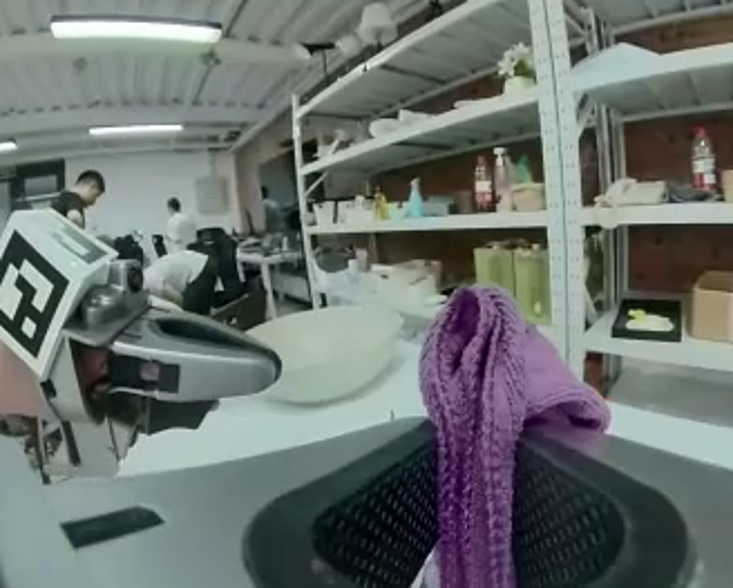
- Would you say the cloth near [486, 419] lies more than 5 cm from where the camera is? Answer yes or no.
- Yes.
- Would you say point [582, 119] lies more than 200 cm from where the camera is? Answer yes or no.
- No.
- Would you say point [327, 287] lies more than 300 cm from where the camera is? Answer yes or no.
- No.
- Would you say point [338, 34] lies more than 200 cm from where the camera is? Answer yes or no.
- Yes.
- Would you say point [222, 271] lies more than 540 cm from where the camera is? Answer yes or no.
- No.
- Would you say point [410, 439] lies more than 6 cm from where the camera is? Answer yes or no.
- Yes.
